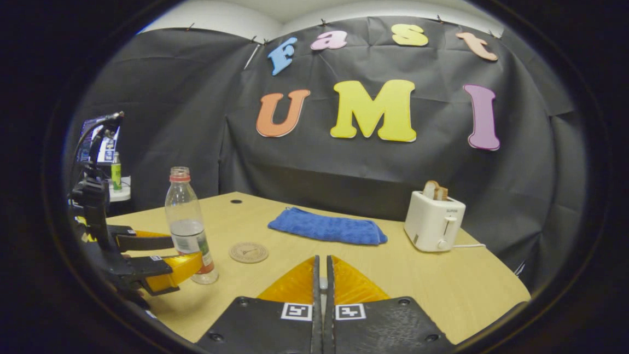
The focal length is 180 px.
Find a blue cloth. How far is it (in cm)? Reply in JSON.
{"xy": [305, 224], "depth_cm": 55.1}
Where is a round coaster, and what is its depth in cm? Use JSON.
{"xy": [249, 253], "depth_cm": 36.7}
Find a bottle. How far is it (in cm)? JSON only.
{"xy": [184, 213], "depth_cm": 19.5}
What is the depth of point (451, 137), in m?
0.532
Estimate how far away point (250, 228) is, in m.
0.518
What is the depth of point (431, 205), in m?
0.419
